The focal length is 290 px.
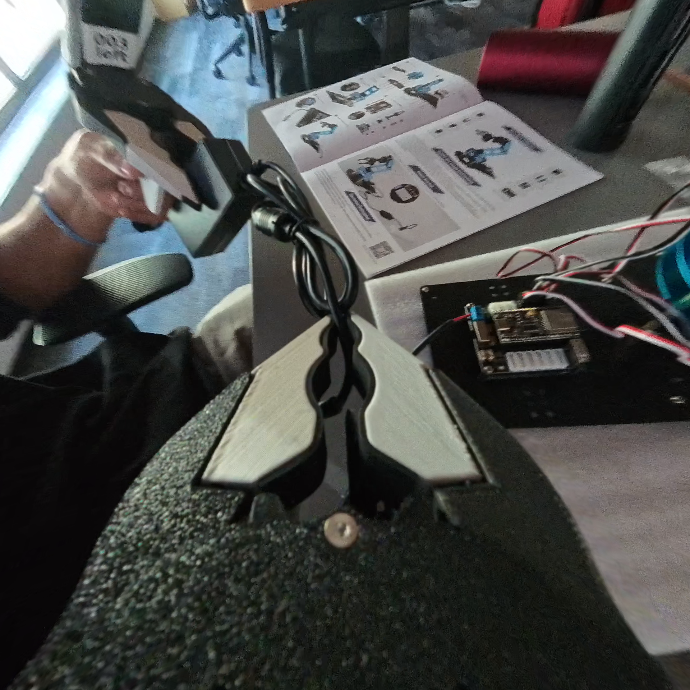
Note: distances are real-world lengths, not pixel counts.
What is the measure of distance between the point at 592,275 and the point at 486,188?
0.16 metres

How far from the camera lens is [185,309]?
126.8 cm

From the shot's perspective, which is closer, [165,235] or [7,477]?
[7,477]

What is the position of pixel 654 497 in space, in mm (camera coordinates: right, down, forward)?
(189, 93, 177)

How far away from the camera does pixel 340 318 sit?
130 mm

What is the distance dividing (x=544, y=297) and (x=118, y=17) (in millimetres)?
386

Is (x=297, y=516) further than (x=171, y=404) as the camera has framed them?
No

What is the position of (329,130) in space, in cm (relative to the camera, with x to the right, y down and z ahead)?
(-2.2, -31.1, 41.9)

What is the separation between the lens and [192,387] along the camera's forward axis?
328 mm

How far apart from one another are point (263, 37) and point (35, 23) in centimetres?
238.6

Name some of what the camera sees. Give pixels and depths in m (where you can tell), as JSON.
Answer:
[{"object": "black base plate", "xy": [560, 403], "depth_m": 0.203}, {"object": "open instruction booklet", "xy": [429, 156], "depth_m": 0.370}, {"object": "thin blue band", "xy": [63, 224]}, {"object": "circuit board", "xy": [530, 336], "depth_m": 0.198}, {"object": "chair armrest", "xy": [130, 276], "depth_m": 0.434}]

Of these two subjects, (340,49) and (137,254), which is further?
(137,254)

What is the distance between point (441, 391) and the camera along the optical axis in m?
0.09

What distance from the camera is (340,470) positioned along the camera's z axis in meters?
0.21

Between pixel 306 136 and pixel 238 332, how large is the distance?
0.998 feet

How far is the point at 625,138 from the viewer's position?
0.33 m

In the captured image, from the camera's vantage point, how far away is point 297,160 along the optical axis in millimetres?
403

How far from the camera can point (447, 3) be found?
2447 mm
